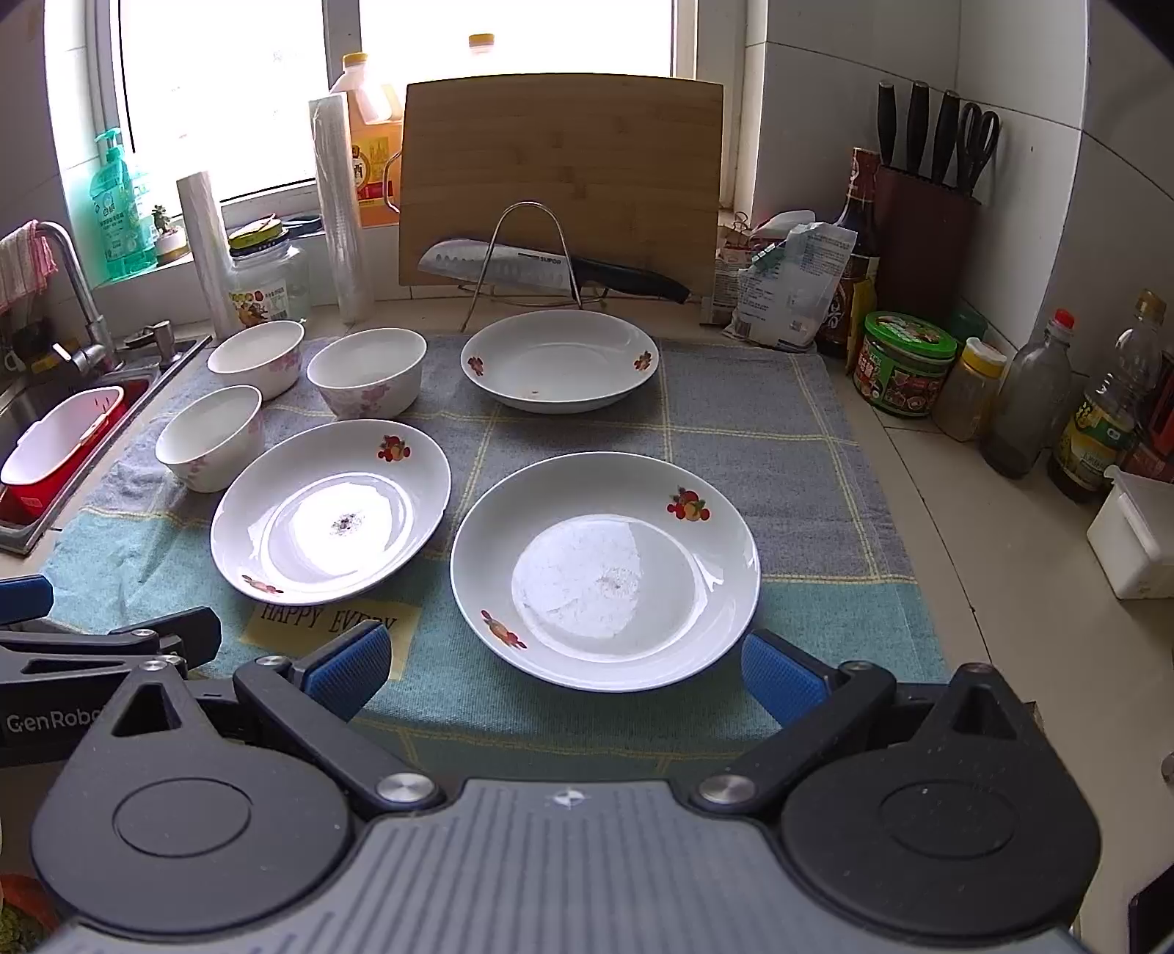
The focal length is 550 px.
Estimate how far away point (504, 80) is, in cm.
46.2
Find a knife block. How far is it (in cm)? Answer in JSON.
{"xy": [923, 220], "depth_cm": 43.8}
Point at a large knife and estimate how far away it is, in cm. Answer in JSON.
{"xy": [454, 256], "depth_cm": 55.0}
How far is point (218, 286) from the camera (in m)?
0.593
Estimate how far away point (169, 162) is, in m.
0.632
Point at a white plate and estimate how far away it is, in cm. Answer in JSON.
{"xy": [596, 577], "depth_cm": 33.5}
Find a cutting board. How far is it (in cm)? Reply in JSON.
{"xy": [621, 157], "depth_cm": 49.6}
